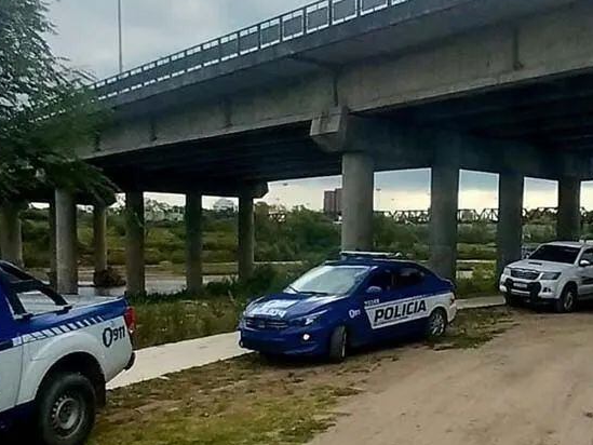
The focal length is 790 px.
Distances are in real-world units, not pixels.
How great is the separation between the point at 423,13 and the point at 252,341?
10179 mm

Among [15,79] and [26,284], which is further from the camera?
[15,79]

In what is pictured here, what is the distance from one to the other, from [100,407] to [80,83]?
10062 mm

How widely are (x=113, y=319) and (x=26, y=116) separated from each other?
8224 millimetres

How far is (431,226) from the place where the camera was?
2796cm

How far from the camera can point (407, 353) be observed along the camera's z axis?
1367 centimetres

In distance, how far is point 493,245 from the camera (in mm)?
81368

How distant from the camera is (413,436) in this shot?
25.5 ft

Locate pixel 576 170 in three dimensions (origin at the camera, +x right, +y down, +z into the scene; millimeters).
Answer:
(11446, -2107, 33790)

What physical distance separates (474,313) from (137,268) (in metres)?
25.1

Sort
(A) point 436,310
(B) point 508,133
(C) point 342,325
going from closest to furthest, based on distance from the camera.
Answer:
(C) point 342,325
(A) point 436,310
(B) point 508,133

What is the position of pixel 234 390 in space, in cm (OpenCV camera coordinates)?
(-82, 222, 1031)

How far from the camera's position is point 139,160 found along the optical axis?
36.5m

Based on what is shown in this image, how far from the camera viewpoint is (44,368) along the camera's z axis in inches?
261

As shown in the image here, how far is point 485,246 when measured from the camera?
8060cm

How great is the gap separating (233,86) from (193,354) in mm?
14688

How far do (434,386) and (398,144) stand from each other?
16003 mm

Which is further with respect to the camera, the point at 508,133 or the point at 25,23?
the point at 508,133

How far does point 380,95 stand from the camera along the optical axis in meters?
22.6

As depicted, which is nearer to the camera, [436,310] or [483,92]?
[436,310]

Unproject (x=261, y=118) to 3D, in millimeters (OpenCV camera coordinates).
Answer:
(-1162, -3399, 26193)

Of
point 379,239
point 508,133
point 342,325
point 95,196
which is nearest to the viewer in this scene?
point 342,325

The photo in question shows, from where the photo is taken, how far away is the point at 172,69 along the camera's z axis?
90.1ft
